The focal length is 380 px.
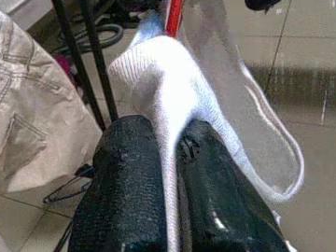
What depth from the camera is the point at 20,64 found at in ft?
1.900

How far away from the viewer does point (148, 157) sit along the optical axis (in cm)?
7.2

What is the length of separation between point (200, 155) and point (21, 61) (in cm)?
57.2

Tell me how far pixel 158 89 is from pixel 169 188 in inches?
1.06

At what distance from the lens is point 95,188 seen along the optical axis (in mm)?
69

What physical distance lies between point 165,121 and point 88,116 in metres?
0.681

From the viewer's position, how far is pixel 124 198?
0.208ft

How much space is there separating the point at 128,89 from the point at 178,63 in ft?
0.052

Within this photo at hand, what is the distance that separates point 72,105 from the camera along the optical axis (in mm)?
700

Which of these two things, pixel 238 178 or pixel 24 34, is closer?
pixel 238 178

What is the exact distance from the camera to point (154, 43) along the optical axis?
0.338ft

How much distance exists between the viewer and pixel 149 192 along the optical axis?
0.214 feet

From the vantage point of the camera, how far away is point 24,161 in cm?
69.0

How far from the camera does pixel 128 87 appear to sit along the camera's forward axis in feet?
0.332

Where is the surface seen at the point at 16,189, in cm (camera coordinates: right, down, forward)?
(-29.3, 12.3, 70.3)

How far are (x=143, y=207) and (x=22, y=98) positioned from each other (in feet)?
1.909

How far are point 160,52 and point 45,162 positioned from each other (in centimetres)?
66.2

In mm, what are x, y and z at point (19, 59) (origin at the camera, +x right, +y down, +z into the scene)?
(-239, -106, 576)

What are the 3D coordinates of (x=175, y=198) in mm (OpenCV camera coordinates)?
(1, 14, 73)

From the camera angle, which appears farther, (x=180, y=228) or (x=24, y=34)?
(x=24, y=34)
